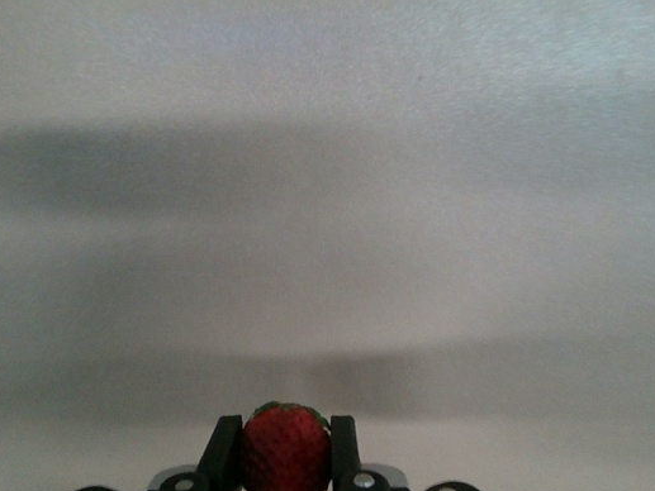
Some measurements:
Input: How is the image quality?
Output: The image is dim and grainy, with soft focus.
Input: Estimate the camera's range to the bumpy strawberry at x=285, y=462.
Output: 0.129 m
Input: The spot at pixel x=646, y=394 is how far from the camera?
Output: 0.186 m
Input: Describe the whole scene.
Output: A black two-fingered gripper holds a red strawberry at the bottom of the view. Behind it is a plain, greyish surface with soft, dark horizontal bands and a slight sheen.
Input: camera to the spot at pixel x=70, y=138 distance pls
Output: 0.173 m
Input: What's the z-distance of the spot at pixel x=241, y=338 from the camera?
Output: 0.190 m
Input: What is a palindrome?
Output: A palindrome is a word or phrase that reads the same forwards and backwards, such as "level".
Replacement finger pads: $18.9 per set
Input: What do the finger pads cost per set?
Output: The finger pads cost $18.9 per set.
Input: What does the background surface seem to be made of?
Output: Possibly brushed metal
